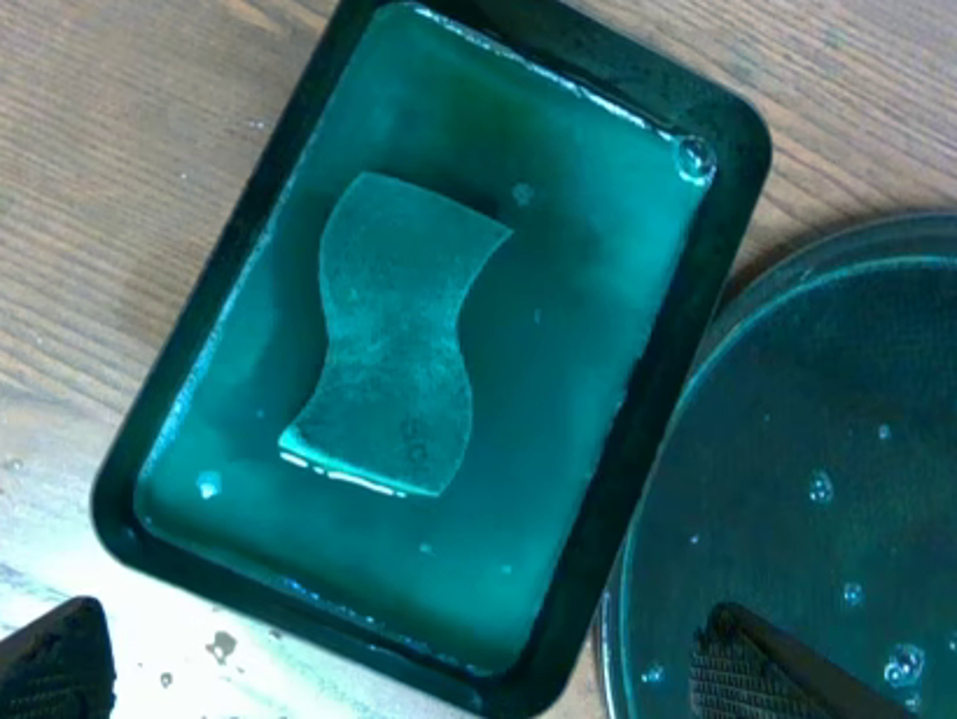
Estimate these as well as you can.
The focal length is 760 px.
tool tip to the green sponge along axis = 20.1 cm
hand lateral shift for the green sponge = 0.3 cm left
